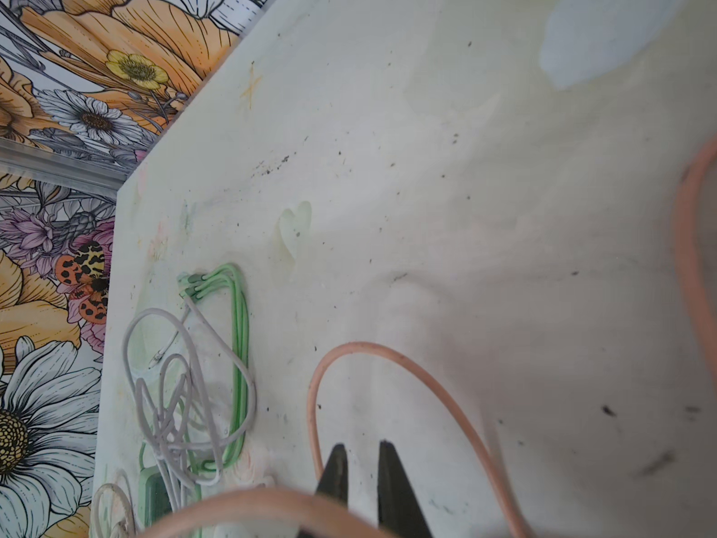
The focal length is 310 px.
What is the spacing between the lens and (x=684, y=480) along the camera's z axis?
2.84 inches

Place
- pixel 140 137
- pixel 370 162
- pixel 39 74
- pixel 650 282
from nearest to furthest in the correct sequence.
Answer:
pixel 650 282 → pixel 370 162 → pixel 39 74 → pixel 140 137

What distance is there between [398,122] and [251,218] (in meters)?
0.136

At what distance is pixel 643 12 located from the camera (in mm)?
91

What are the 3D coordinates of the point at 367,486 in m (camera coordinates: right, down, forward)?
(0.004, 0.094, 0.135)

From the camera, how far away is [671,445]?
0.074 meters

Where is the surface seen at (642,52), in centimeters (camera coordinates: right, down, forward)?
(8.1, -5.8, 9.0)

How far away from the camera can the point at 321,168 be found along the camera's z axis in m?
0.184

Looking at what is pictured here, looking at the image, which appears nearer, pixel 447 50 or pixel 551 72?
pixel 551 72

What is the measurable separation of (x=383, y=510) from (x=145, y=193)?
531mm

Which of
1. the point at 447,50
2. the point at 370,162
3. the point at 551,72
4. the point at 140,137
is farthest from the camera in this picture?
the point at 140,137

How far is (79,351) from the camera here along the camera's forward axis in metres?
0.589

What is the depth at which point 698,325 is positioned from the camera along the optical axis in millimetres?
75

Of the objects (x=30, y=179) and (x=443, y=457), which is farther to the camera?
(x=30, y=179)

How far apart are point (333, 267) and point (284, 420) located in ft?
0.306

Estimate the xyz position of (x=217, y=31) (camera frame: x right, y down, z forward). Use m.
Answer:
(-0.144, -0.226, 0.326)

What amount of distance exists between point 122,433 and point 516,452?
1.767ft

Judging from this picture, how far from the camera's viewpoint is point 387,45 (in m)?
0.159

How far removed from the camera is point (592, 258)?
91 millimetres

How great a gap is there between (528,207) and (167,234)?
0.393m

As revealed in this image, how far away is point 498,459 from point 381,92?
15.8cm

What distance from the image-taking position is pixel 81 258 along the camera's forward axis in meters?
0.608

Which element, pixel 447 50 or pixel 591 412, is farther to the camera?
pixel 447 50
